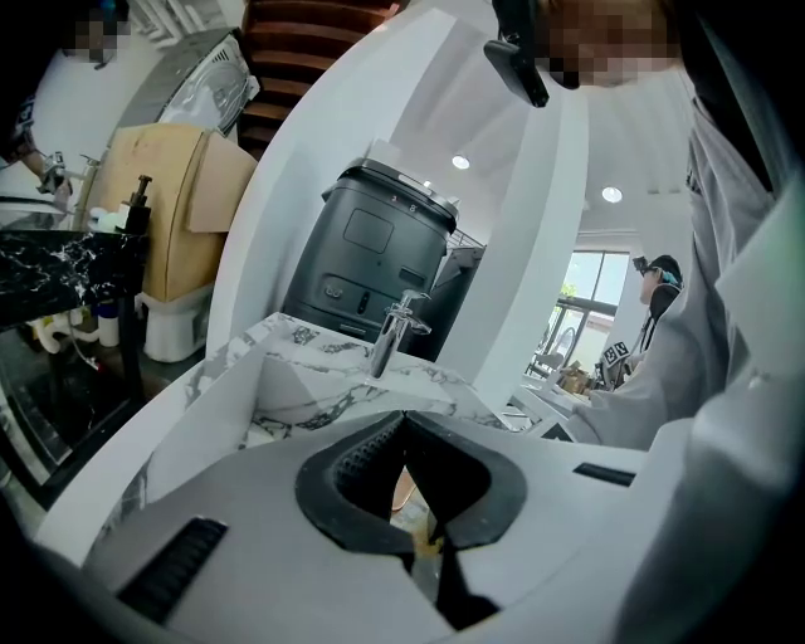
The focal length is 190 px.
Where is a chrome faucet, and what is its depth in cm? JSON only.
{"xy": [400, 331], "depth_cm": 35.2}
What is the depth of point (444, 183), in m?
3.84
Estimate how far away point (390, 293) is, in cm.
73.7
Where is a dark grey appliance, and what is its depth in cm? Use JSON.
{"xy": [371, 253], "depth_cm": 67.9}
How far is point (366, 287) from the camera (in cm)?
70.1
